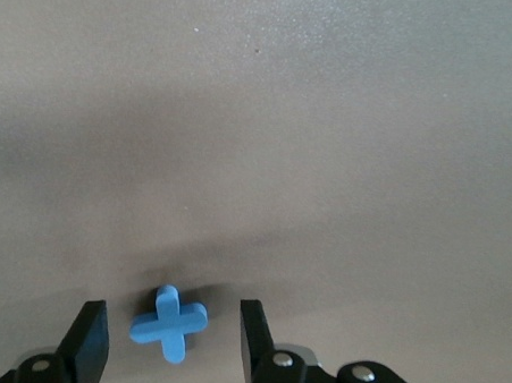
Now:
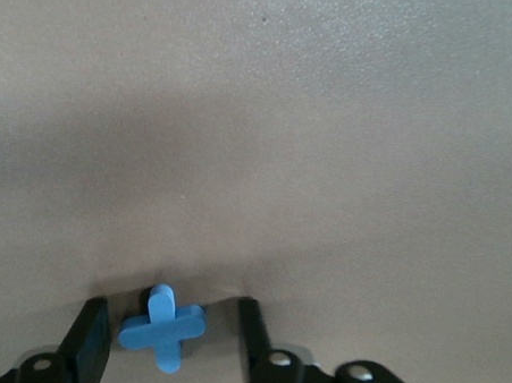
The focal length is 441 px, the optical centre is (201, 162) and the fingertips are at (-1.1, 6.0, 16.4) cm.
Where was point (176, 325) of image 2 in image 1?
[181, 321]
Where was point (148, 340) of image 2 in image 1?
[155, 334]
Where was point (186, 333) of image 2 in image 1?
[190, 328]
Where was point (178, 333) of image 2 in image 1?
[183, 328]
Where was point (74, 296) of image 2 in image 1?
[76, 282]
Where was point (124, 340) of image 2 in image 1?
[133, 334]
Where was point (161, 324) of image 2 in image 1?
[167, 320]
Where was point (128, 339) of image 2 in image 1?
[137, 333]
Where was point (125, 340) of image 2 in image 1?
[134, 334]
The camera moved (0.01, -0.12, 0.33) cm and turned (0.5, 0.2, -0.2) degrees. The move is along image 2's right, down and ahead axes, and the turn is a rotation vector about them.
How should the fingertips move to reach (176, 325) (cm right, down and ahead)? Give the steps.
In image 1: (181, 321)
Lens distortion: small
Corrected for the turn = (181, 321) rotated by (-0.5, -0.2, 0.2) degrees = (179, 325)
Disparity in x = 179 - 176 = 3 px, too small to triangulate
Depth ≈ 14.9 cm
Right of the camera = (x - centre x) * depth / focal length = (176 - 201) * 14.9 / 441 = -0.8 cm
Down from the camera = (y - centre y) * depth / focal length = (325 - 162) * 14.9 / 441 = 5.5 cm
Offset = (right, down, depth) - fingertips = (-0.8, 5.5, 14.9) - (-1.1, 6.0, 16.4) = (0.3, -0.5, -1.5) cm
Between the fingers? yes
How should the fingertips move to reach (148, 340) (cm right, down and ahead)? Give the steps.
In image 1: (155, 334)
Lens distortion: small
Corrected for the turn = (155, 334) rotated by (-0.5, -0.2, 0.2) degrees = (153, 338)
Disparity in x = 153 - 148 = 5 px, too small to triangulate
Depth ≈ 14.9 cm
Right of the camera = (x - centre x) * depth / focal length = (148 - 201) * 14.9 / 441 = -1.8 cm
Down from the camera = (y - centre y) * depth / focal length = (340 - 162) * 14.9 / 441 = 6.0 cm
Offset = (right, down, depth) - fingertips = (-1.8, 6.0, 14.9) - (-1.1, 6.0, 16.4) = (-0.7, 0.0, -1.5) cm
Between the fingers? yes
